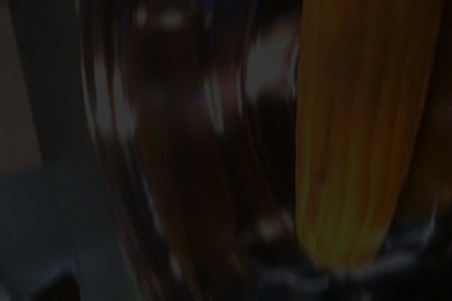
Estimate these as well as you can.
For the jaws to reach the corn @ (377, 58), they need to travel 0.034 m right, 0.021 m up and 0.088 m forward.
